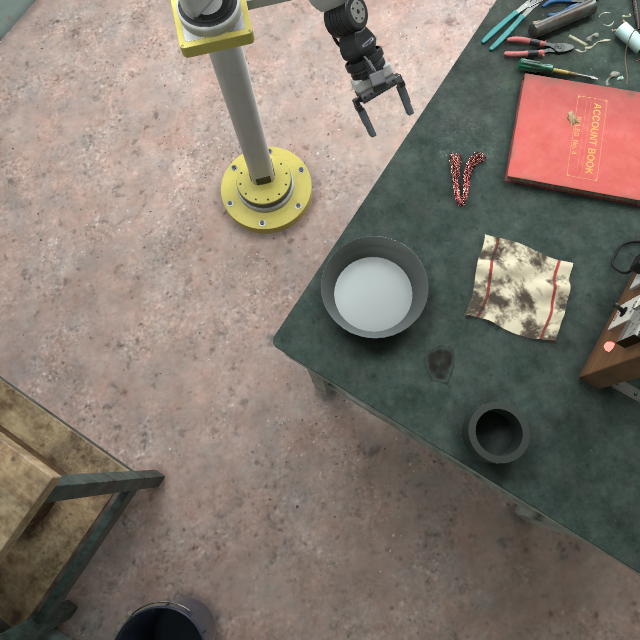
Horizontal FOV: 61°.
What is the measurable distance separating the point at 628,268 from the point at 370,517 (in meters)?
1.16

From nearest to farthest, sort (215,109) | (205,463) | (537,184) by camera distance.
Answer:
(537,184)
(205,463)
(215,109)

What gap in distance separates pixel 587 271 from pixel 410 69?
149.5cm

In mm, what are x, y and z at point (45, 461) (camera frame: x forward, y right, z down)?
(1678, -849, 438)

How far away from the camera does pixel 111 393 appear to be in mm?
2003

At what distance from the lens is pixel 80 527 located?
1.65 metres

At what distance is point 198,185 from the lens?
2.20 meters

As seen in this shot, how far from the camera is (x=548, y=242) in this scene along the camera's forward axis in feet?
3.85

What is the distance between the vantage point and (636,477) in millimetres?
1047

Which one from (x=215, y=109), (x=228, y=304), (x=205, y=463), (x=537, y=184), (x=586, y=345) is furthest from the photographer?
(x=215, y=109)

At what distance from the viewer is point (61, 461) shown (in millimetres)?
1706

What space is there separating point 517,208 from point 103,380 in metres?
1.56

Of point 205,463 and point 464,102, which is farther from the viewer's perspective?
point 205,463

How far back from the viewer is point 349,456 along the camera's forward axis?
6.253 ft

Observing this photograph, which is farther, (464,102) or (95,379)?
(95,379)

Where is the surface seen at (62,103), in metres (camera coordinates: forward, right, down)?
(2.331, -1.107, -0.931)

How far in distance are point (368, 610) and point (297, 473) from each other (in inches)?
19.45

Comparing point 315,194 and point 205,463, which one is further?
point 315,194

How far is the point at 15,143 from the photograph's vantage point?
2292 millimetres

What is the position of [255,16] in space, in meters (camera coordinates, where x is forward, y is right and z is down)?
(2.396, -0.285, -1.341)

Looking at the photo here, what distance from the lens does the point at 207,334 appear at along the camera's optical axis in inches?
80.40

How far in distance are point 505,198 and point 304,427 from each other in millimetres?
1088

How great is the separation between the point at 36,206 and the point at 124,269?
0.48 meters
